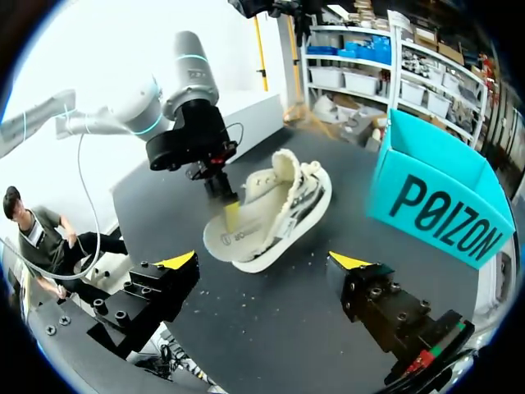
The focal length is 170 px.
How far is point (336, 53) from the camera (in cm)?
143.9
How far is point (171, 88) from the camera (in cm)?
18.7
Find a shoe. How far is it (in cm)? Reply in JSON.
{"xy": [263, 233], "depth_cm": 25.2}
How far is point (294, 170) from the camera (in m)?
0.258
